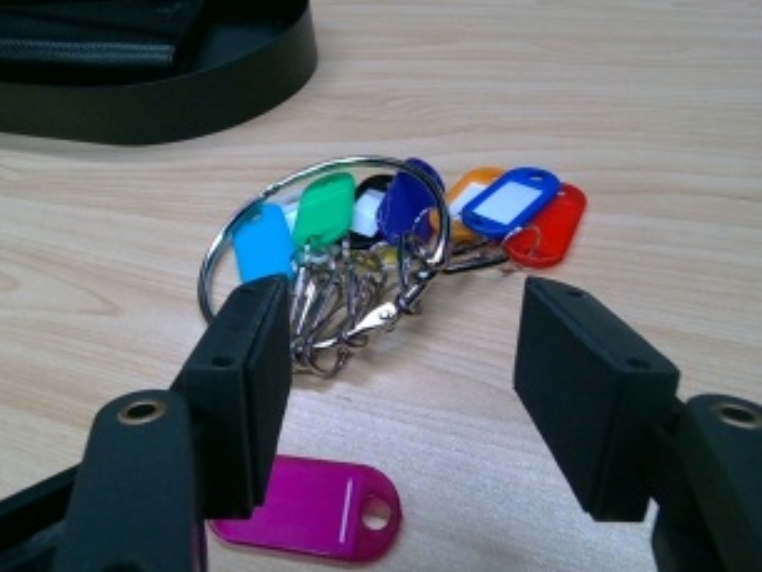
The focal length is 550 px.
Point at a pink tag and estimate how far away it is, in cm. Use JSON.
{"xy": [316, 508], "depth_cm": 12.6}
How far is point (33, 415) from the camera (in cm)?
16.0
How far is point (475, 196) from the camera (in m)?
0.201
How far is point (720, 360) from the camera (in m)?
0.149
